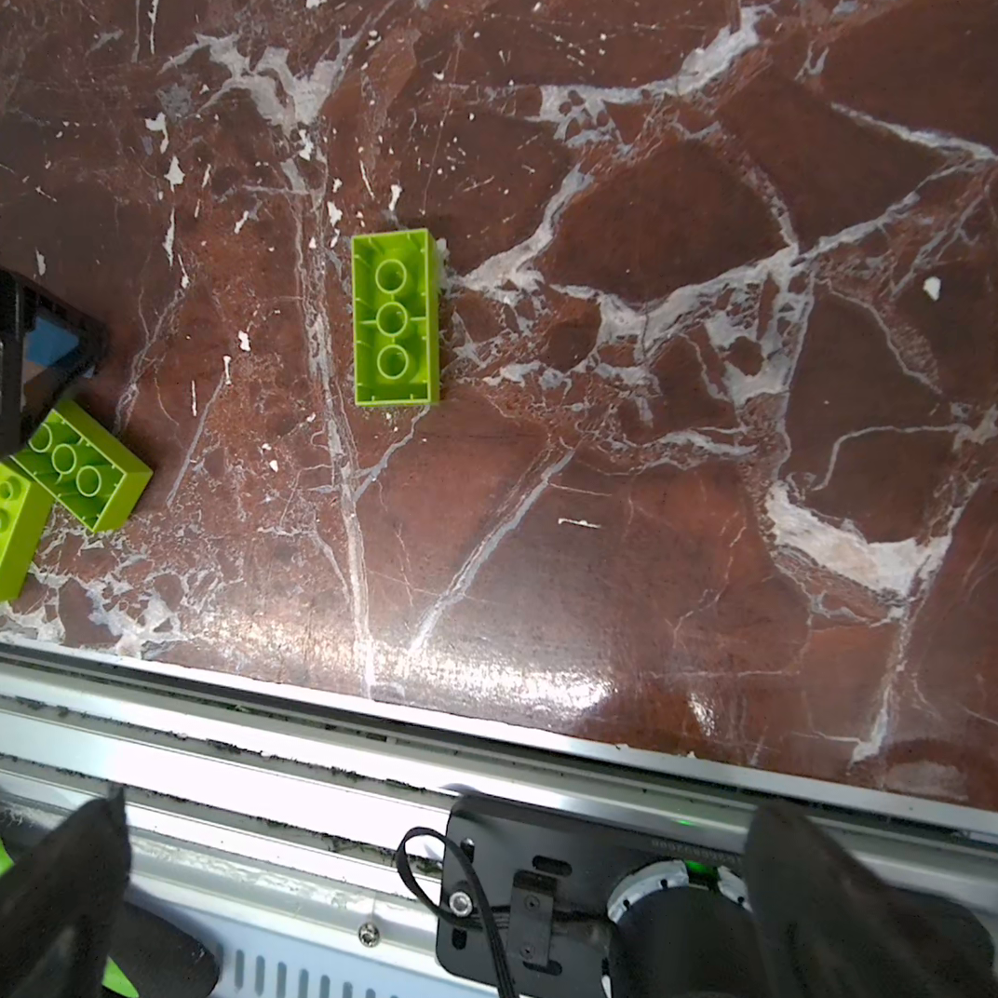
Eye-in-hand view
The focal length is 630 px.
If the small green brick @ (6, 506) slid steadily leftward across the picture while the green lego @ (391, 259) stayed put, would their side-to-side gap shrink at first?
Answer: no
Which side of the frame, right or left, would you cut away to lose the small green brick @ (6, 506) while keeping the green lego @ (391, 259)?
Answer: left
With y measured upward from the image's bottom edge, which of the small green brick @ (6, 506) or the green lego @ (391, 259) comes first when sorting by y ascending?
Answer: the small green brick
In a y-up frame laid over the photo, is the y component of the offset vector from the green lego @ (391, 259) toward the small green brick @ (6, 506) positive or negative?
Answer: negative
